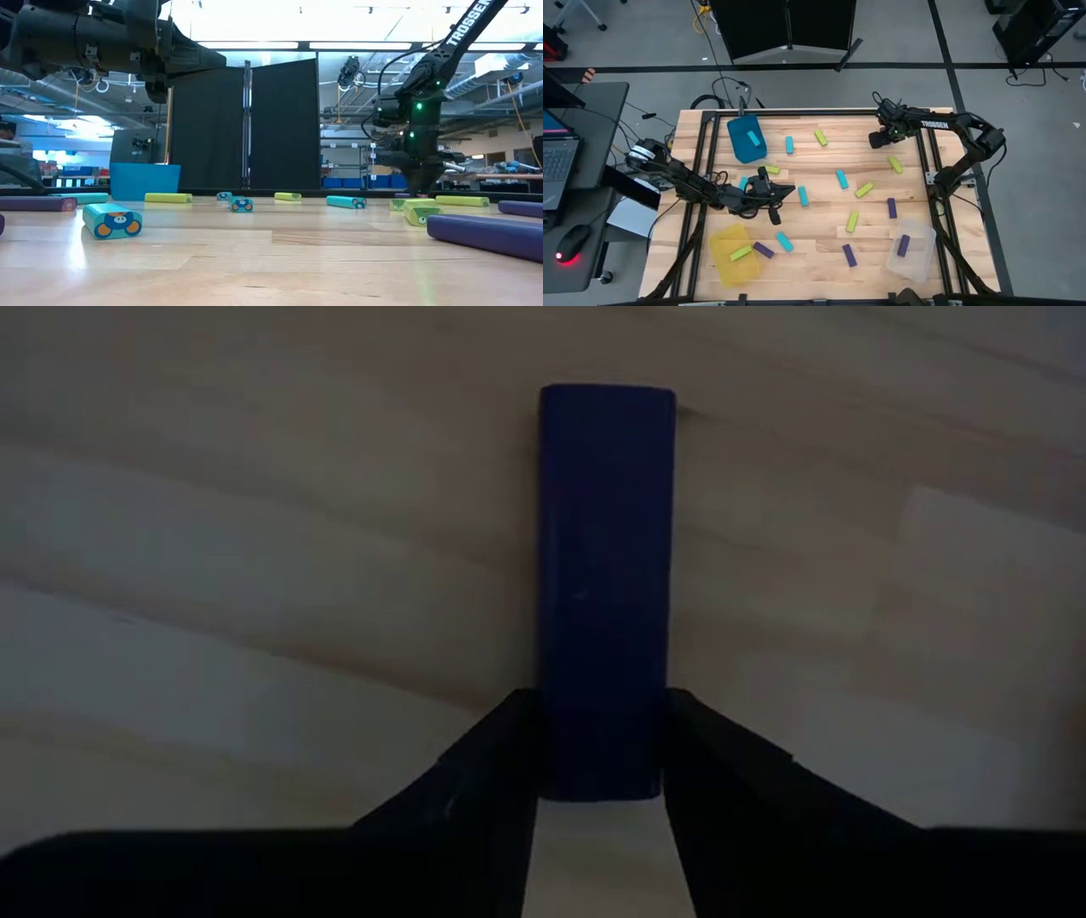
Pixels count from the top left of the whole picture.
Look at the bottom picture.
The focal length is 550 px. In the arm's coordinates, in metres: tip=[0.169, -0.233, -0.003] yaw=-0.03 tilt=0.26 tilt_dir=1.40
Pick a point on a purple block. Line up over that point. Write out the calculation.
Purple block: pixel (605, 584)
Where the gripper would land: (600, 709)
Gap right in the picture ≈ 0.000 m
Gap up in the picture ≈ 0.025 m
Picture right, in the arm's axes = (cos(yaw), sin(yaw)) = (cos(-0.03), sin(-0.03)) = (1.000, -0.030)
Picture up, in the arm's axes = (-sin(yaw), cos(yaw)) = (0.030, 1.000)
Move = gap right · picture right + gap up · picture up = 0.000 · (1.000, -0.030) + 0.025 · (0.030, 1.000) = (0.001, 0.025) m
Goal = tip + move = (0.169, -0.233) + (0.001, 0.025) = (0.170, -0.208) m
Distance to move = √(0.001² + 0.025²) = 0.025 m
Lined up before moving (within 0.02 m)? 0.025 ≥ 0.02, so no
